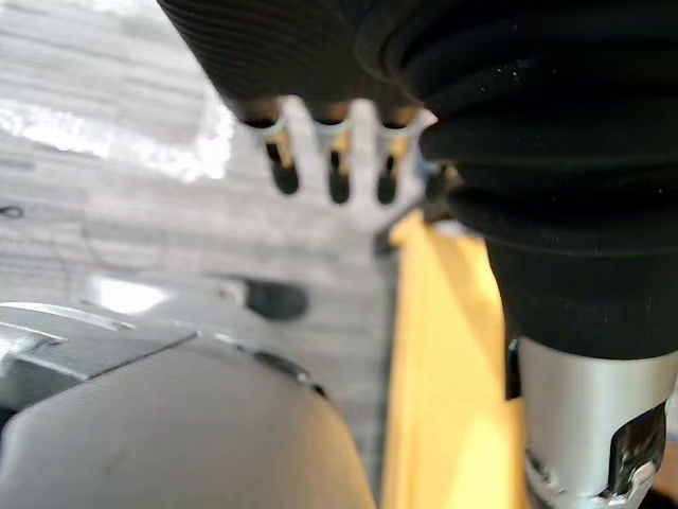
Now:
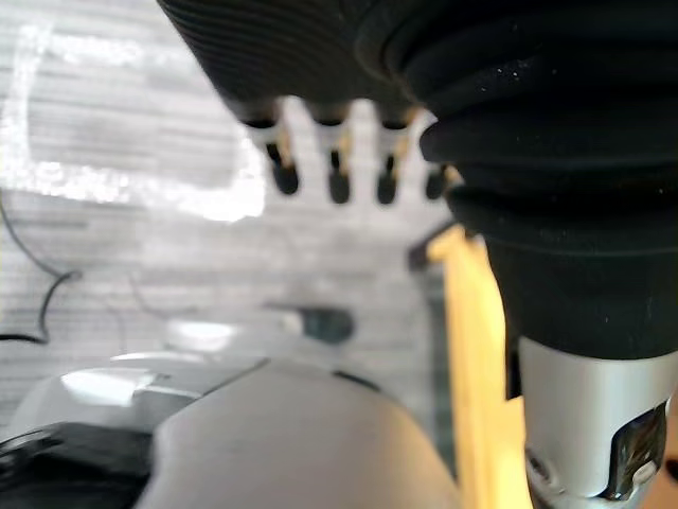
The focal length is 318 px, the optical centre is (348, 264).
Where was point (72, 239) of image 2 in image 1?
[16, 179]
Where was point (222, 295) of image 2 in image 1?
[170, 257]
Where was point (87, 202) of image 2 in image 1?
[37, 143]
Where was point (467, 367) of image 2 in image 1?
[405, 353]
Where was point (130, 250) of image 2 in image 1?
[76, 199]
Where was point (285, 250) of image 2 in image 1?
[244, 219]
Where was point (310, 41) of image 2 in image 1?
on the gripper
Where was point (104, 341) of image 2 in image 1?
[36, 289]
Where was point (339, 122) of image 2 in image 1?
on the gripper
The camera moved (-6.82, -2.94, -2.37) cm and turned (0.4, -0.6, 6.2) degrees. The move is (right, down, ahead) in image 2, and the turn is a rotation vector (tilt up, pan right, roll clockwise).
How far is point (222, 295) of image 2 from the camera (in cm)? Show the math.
In image 1: (170, 257)
Lens distortion: small
With the camera's turn undone = (170, 257) rotated by (-0.4, 0.6, -6.2) degrees = (175, 278)
Parallax in x = 175 - 222 = -47 px
Pixels from centre = 175 - 348 = -173 px
Depth = (focal length * move right - pixels from centre * move ahead) / parallax = (318 * (-6.82) - (-173) * (-2.37)) / (-47) = (-2168.76 - 410.01) / (-47) = -2578.77 / (-47) = 54.9 cm
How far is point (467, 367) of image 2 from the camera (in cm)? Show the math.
In image 1: (405, 353)
Lens distortion: small
With the camera's turn undone = (405, 353) rotated by (-0.4, 0.6, -6.2) degrees = (418, 349)
Parallax in x = 418 - 467 = -49 px
Pixels from centre = 418 - 348 = 70 px
Depth = (focal length * move right - pixels from centre * move ahead) / parallax = (318 * (-6.82) - 70 * (-2.37)) / (-49) = (-2168.76 - (-165.9)) / (-49) = -2002.86 / (-49) = 40.9 cm
